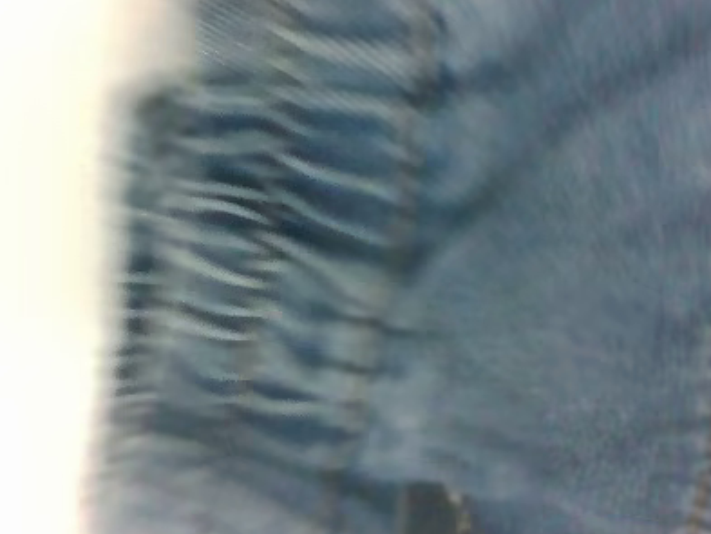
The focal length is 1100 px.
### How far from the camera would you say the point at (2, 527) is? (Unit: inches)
12.2 in

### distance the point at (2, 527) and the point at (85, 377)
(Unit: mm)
55 mm

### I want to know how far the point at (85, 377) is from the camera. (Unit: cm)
29.3 cm

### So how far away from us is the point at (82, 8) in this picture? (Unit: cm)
26.8 cm

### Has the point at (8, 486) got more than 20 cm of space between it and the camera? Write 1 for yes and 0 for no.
1

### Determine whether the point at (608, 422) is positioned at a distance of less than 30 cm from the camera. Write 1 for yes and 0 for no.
1

